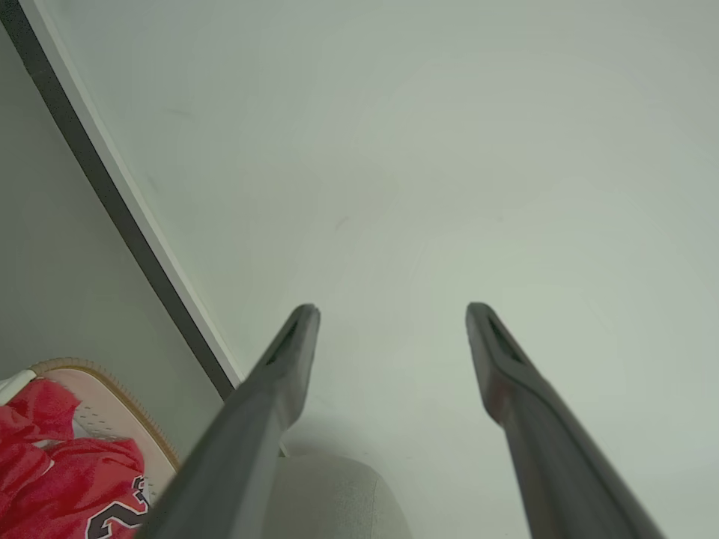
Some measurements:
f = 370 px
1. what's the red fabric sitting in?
a light-coloured basket
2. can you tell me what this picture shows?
a gripper's two grey fingers in front of a plain pale wall, with a basket of red clothing at the lower left and a rounded grey object near the bottom.
3. Measured from the camera, is the surface at (698, 147) farther than the jersey at pixel (16, 464)? (yes/no)
yes
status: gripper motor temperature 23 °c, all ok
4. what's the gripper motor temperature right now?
the gripper motor is at 23 °c.
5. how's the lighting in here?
soft and a bit dim, with a greenish tint
